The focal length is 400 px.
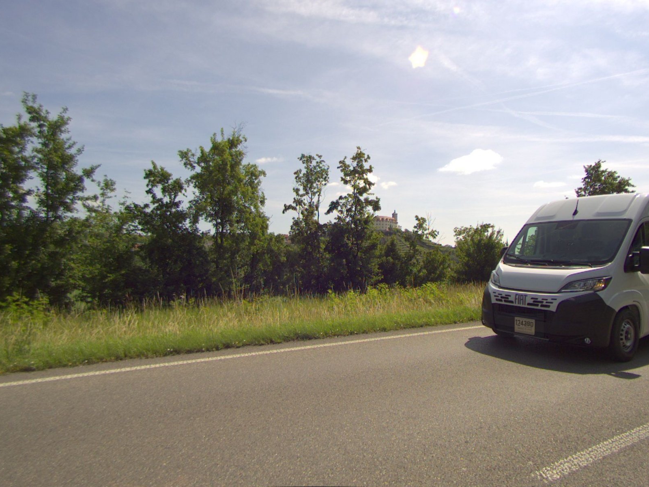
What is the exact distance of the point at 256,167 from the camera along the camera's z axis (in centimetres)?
2336

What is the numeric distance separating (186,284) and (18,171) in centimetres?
805

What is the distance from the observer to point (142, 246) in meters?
19.8

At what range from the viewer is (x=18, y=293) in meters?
15.3

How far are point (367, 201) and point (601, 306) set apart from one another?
62.4 ft

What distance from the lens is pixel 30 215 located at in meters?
16.7

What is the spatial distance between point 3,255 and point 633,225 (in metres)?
19.3

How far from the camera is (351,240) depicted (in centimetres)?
2631

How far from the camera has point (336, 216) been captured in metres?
25.3

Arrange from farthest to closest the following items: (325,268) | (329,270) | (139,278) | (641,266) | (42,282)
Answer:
1. (325,268)
2. (329,270)
3. (139,278)
4. (42,282)
5. (641,266)

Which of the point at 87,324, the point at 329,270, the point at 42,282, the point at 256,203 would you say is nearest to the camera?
the point at 87,324

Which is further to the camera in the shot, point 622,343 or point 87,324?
point 87,324

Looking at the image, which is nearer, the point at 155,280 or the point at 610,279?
the point at 610,279

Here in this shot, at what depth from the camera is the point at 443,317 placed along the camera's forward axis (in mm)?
8715

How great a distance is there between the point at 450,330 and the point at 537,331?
1.67 meters

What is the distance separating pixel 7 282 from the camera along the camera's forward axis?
15095 mm

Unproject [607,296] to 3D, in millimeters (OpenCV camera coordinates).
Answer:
(3991, 717, 5698)

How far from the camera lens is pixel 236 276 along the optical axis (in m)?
20.7

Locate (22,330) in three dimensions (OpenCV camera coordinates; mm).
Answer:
(-7852, 2163, 10231)

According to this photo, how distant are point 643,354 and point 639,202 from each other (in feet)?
8.81

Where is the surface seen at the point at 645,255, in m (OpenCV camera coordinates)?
(5.03, 0.17, 6.34)

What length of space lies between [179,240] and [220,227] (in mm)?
2262

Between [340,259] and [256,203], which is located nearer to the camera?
[256,203]
